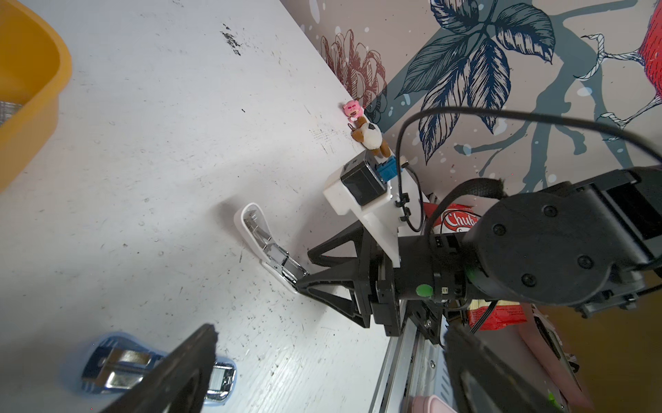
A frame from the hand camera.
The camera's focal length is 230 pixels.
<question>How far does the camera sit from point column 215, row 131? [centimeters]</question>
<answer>about 28.9 cm</answer>
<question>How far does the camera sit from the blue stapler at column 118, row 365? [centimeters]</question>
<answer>about 13.0 cm</answer>
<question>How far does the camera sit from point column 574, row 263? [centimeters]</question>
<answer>about 11.8 cm</answer>
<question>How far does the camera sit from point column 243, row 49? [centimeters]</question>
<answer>about 40.6 cm</answer>
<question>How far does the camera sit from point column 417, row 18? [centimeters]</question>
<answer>about 52.3 cm</answer>
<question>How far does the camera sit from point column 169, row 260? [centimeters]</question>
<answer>about 19.8 cm</answer>
